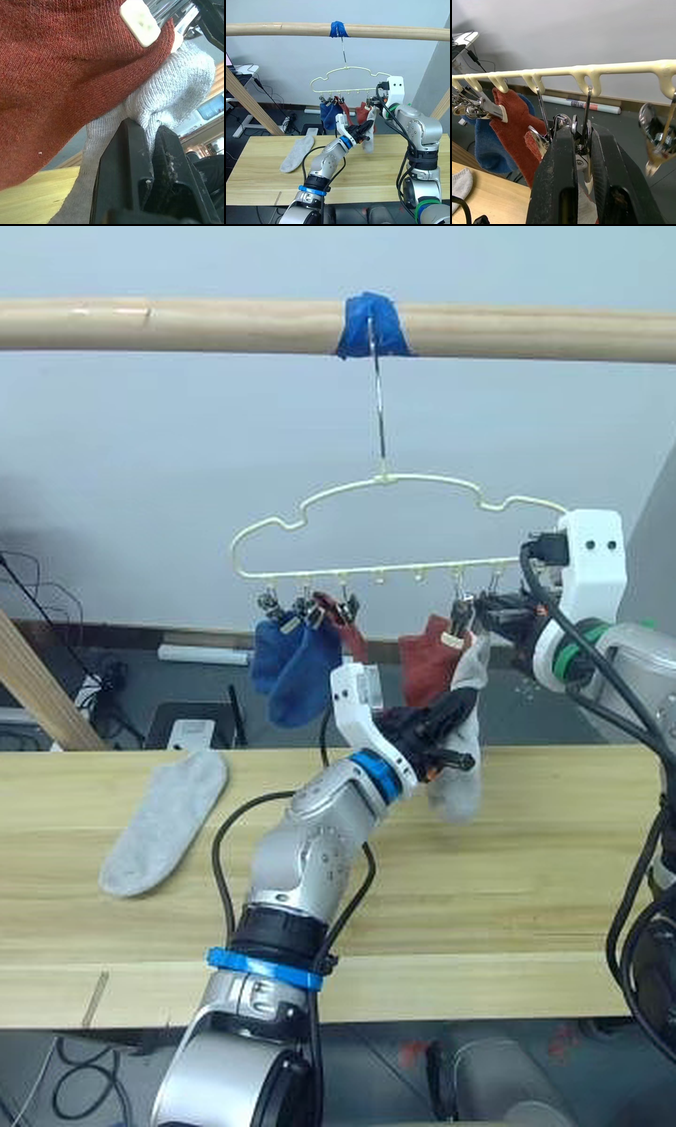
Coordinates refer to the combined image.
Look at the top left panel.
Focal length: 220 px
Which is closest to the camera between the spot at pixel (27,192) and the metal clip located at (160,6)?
metal clip located at (160,6)
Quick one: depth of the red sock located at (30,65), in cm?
8.4
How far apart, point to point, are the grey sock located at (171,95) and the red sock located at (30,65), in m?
0.057
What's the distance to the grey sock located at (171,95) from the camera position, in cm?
8.7
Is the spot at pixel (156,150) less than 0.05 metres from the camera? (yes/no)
No.
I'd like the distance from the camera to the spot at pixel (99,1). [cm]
7.8
